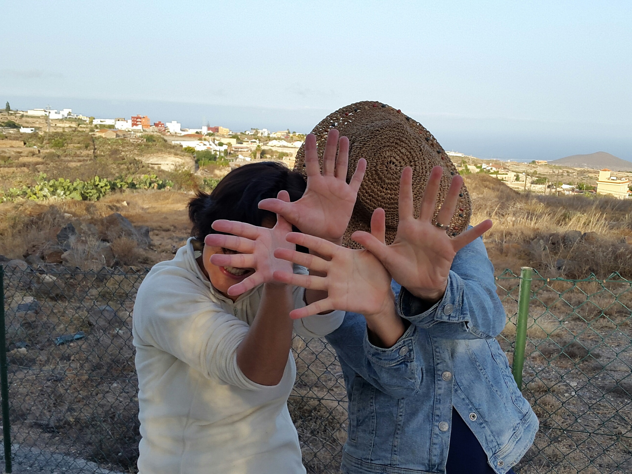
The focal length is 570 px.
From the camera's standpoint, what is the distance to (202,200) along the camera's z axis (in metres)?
1.63

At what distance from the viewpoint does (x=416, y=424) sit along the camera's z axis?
1.48m

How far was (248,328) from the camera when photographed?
1.39 metres

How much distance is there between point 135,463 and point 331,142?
3587 mm

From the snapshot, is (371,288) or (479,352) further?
(479,352)

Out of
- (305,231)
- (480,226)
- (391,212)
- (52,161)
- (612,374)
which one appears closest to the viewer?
(480,226)

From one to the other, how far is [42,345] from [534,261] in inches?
299

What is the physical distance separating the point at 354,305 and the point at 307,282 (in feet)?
0.41

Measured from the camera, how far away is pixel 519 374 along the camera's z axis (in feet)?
8.98

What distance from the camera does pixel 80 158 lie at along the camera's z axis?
118 ft

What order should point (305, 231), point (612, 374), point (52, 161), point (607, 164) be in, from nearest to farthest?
point (305, 231), point (612, 374), point (52, 161), point (607, 164)

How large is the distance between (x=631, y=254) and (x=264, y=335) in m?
9.23

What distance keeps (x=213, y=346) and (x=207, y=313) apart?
9cm

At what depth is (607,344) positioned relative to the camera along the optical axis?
6.02 metres

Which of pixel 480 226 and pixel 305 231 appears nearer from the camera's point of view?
pixel 480 226

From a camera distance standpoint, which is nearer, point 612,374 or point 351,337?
point 351,337

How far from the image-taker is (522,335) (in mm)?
2682

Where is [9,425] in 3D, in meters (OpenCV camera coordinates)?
(-1.94, 1.19, 3.71)

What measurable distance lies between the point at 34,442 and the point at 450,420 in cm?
395

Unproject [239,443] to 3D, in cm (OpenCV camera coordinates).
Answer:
(-20, 55, 153)

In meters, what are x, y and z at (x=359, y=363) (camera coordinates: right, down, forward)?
(0.11, 0.33, 1.50)

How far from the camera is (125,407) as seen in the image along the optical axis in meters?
4.65

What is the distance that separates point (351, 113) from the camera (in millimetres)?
1657
